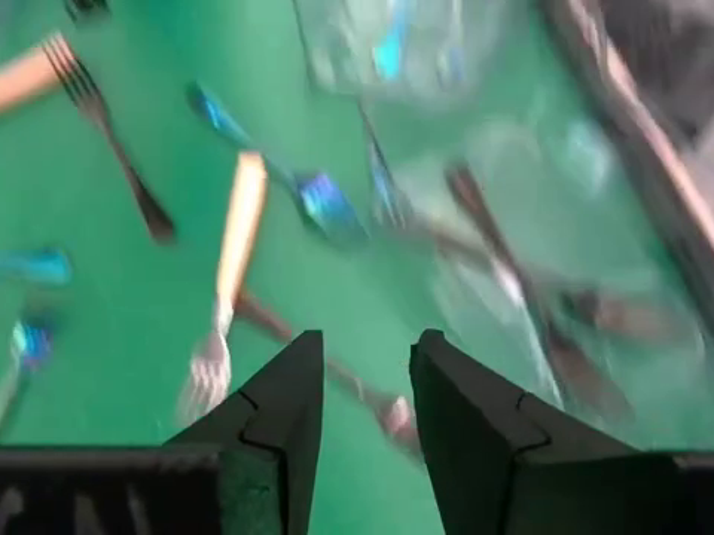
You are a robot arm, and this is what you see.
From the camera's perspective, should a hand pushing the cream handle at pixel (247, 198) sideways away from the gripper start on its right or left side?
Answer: right
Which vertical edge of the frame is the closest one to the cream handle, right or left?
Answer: left
